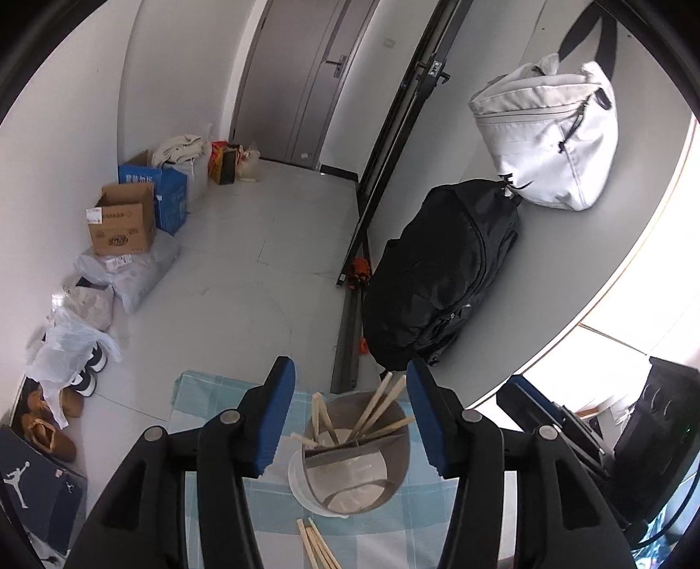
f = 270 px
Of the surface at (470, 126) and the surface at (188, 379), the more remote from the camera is the surface at (470, 126).
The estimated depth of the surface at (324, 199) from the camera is 1.864m.
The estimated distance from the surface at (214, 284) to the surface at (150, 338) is 0.358m.
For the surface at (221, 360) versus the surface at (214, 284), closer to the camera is the surface at (221, 360).
